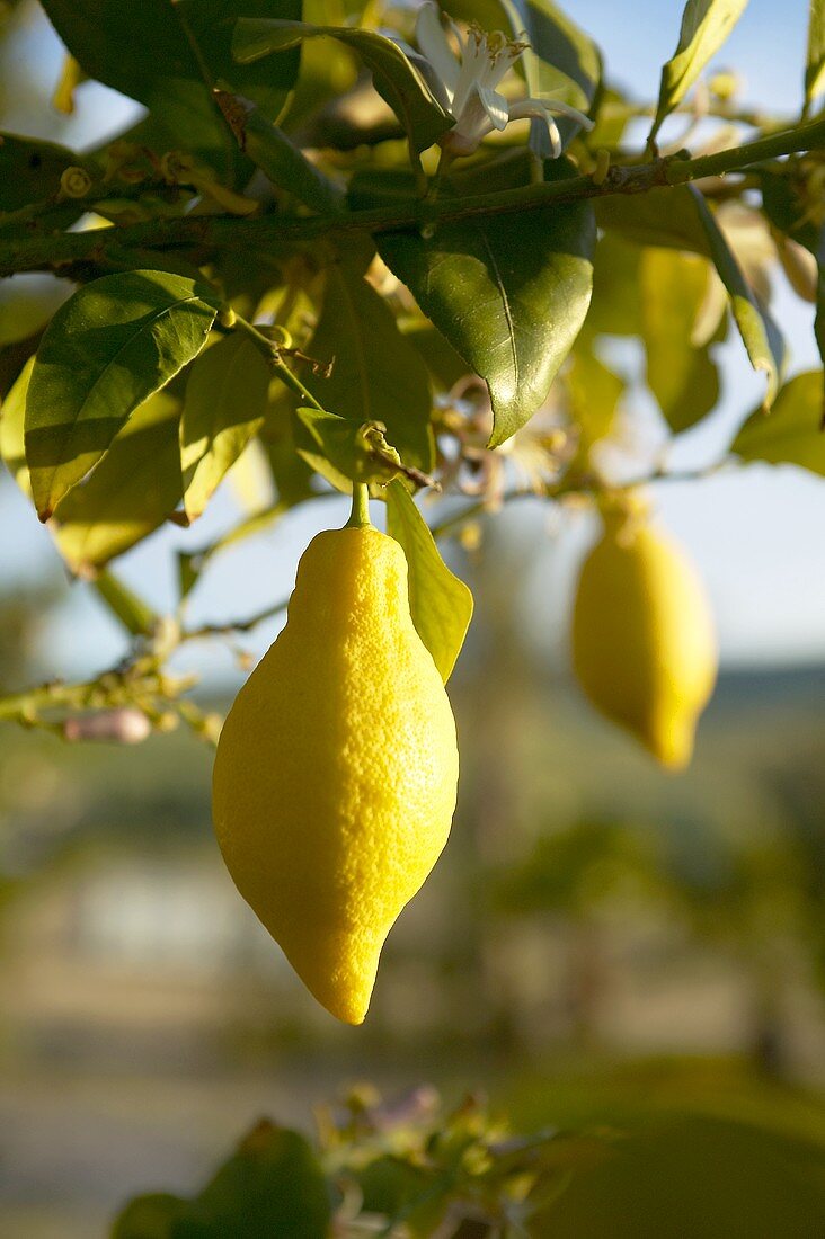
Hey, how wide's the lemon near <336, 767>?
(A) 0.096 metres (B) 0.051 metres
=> B
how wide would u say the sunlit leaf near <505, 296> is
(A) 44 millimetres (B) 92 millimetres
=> A
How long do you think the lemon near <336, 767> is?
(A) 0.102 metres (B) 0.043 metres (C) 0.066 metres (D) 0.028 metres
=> A
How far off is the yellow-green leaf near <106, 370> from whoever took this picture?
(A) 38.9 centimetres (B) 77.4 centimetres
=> A
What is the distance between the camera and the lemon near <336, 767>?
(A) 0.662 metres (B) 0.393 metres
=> B
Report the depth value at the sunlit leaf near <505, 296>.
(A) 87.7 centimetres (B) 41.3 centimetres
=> B
